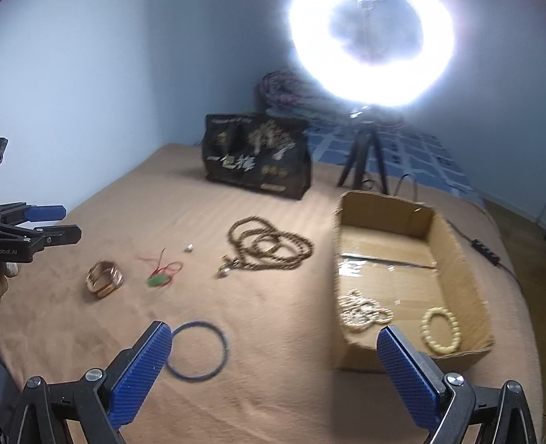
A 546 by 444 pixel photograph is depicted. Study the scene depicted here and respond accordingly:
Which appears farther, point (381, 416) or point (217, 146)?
point (217, 146)

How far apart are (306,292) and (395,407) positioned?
0.17 meters

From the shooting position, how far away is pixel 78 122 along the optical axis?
0.44 meters

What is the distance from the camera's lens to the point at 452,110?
3.893 ft

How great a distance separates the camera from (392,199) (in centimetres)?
36.5

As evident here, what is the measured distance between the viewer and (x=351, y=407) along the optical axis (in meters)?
0.17

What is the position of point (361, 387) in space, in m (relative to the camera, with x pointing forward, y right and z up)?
(0.189, 0.087, -0.157)

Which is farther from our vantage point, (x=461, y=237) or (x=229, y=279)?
(x=461, y=237)

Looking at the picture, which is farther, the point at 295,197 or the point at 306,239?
the point at 295,197

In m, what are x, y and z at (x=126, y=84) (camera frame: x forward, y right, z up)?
(0.534, -0.408, 0.405)

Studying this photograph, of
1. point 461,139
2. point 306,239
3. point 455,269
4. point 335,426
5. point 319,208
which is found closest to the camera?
point 335,426

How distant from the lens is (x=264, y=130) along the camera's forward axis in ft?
1.51

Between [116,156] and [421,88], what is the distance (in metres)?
0.73

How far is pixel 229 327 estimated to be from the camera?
0.25 meters

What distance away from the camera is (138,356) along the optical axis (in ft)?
0.23

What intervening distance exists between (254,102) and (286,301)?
1185 mm

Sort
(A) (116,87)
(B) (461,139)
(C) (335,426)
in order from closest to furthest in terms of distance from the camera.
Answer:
(C) (335,426)
(A) (116,87)
(B) (461,139)

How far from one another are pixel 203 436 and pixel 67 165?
637 mm

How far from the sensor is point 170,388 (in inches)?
7.37

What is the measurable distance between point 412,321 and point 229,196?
0.39 meters

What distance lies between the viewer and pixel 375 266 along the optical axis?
321 mm

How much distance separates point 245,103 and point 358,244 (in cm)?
103.2

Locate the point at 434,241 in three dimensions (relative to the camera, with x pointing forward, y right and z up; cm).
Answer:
(33.5, 25.7, -2.5)
